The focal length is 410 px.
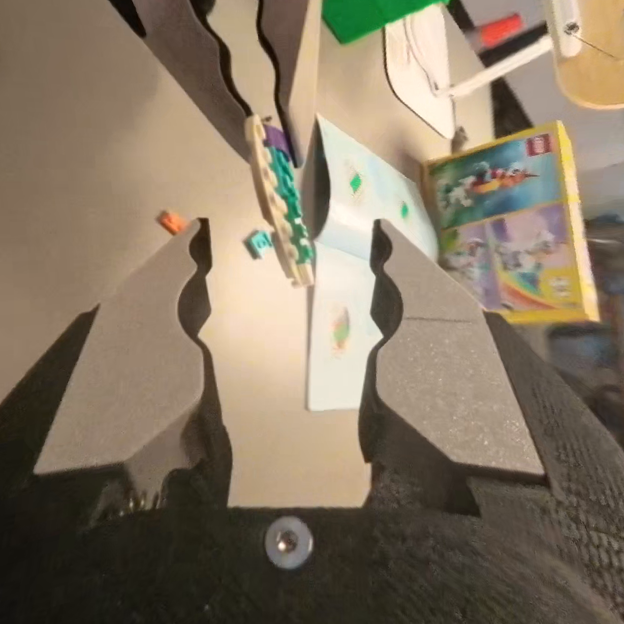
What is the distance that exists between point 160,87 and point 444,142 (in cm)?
42.6

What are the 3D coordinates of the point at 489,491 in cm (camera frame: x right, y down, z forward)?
(2.5, 2.5, 6.4)

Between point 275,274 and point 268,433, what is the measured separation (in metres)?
0.106

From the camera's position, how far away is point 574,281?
14.85 inches

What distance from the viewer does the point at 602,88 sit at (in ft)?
1.236

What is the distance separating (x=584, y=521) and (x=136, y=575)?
0.191ft

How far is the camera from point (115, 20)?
0.679 feet

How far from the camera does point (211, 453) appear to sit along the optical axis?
24.2 cm

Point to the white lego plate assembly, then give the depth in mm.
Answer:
(282,220), 133 mm

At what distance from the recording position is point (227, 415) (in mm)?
255

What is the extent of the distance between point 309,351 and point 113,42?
0.770ft

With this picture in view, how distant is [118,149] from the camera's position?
0.208 meters

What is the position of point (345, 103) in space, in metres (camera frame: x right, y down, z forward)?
(0.032, -0.201, 0.373)

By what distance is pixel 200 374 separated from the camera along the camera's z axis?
79mm

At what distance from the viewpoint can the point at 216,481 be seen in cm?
24.4
